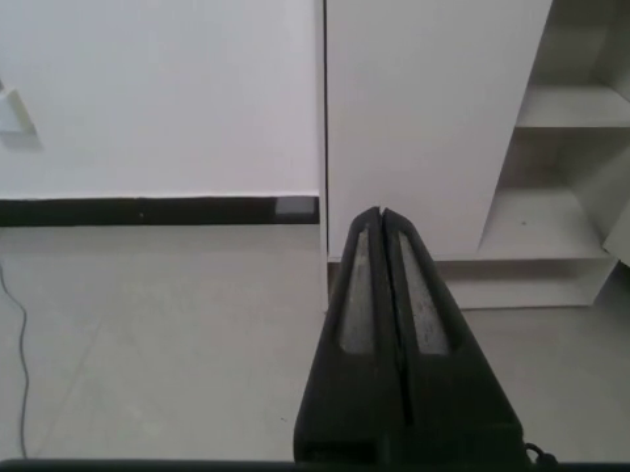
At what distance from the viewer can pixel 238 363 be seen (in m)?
0.689

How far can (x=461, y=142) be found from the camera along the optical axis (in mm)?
524

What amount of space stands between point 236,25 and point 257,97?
0.117m

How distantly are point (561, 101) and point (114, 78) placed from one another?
2.336 ft

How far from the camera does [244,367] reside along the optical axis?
685 millimetres

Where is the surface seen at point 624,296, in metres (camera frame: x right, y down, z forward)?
(0.596, 0.118, 0.776)

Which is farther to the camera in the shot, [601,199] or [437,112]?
[601,199]

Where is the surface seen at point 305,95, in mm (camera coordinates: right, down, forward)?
(-16, -245, 746)

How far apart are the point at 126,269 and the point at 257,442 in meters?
0.427

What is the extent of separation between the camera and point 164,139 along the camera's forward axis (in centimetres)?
80.2

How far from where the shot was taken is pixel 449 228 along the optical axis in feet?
2.025

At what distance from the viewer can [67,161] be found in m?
0.831

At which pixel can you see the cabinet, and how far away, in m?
(433, 118), 0.503 m

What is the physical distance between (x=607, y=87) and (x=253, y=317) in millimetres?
692

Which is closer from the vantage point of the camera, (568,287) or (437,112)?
(437,112)

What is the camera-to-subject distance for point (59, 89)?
29.31 inches

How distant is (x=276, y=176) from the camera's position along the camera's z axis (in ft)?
2.791
